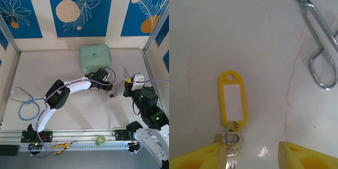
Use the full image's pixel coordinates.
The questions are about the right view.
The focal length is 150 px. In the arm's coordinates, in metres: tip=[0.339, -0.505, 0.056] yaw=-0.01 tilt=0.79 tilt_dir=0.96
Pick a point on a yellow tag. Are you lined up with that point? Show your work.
Yellow tag: pixel (233, 100)
Going straight down, the gripper lands at: (232, 143)
Offset right in the image ≈ 0.000 m
Offset up in the image ≈ 0.034 m
Image right, in the arm's axes = (cos(yaw), sin(yaw)) = (cos(-0.01), sin(-0.01)) = (1.000, -0.010)
Image up, in the arm's axes = (-sin(yaw), cos(yaw)) = (0.010, 1.000)
Move = offset right × image right + offset up × image up = 0.000 × (1.000, -0.010) + 0.034 × (0.010, 1.000) = (0.000, 0.034) m
Target = tip + move = (0.339, -0.505) + (0.000, 0.034) = (0.339, -0.471) m
Distance to move = √(0.000² + 0.034²) = 0.034 m
Lined up (within 0.02 m)? 0.034 ≥ 0.02, so no
